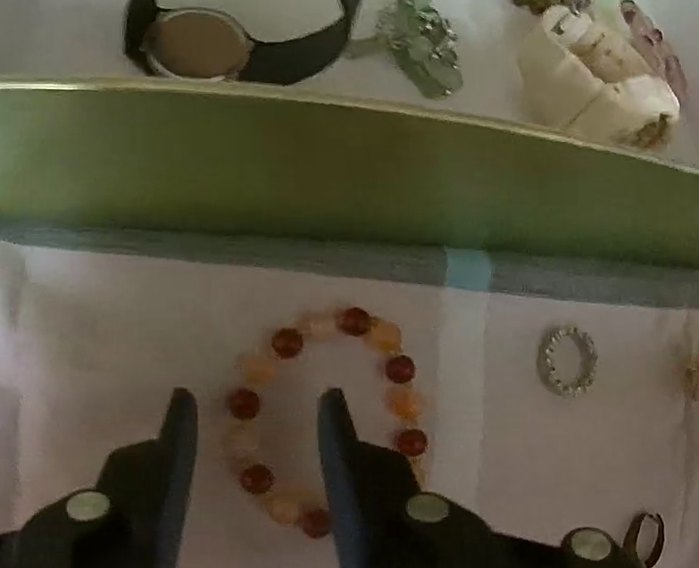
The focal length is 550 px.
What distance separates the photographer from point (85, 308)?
0.130 meters

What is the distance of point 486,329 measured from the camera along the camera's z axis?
163mm

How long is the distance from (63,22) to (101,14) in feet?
0.041

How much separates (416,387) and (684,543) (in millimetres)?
144

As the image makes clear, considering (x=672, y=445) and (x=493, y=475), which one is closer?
(x=493, y=475)

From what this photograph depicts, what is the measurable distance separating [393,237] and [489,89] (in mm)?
75

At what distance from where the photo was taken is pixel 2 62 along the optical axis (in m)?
0.118

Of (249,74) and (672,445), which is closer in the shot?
(249,74)

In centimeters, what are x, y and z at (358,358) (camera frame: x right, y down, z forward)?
(0.3, 2.0, 14.9)

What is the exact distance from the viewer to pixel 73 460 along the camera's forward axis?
0.122 metres

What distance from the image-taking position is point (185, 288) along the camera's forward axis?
5.46 inches

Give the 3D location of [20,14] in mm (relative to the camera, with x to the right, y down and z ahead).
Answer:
(-93, -80, 125)

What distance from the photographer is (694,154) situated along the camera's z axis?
21.4cm

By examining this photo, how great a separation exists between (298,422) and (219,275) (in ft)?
0.145

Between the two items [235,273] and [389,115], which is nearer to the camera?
[389,115]

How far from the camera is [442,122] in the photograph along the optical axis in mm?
86

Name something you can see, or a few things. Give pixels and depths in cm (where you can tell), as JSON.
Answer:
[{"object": "small ring", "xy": [644, 538]}, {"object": "green box", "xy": [343, 162], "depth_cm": 10.1}, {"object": "brooch", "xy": [420, 41], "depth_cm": 16.7}, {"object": "orange bead bracelet", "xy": [395, 368]}, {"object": "silver ring", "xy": [567, 371]}]

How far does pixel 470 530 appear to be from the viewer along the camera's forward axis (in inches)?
2.97
